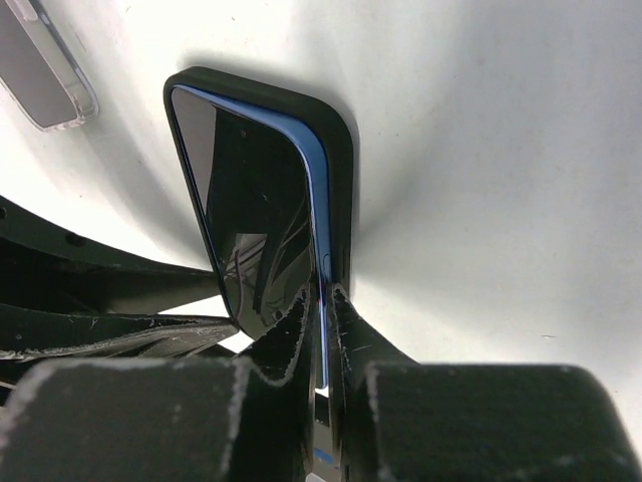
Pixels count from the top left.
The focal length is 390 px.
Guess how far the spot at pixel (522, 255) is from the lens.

4.2 inches

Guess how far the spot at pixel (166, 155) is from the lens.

7.2 inches

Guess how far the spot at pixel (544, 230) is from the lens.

3.9 inches

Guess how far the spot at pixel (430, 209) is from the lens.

4.5 inches

